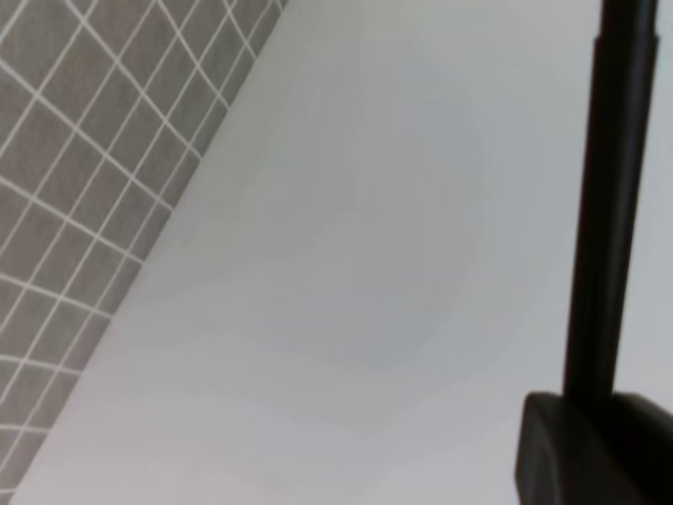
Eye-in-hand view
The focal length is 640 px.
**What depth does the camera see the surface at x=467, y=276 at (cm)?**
47.7 cm

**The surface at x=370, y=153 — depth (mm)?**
509 mm

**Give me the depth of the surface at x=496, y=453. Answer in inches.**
17.6 in

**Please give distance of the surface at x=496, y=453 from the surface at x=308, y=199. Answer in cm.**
23.6 cm

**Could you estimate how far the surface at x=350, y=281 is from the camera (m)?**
0.490 m

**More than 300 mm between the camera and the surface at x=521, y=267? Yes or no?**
yes

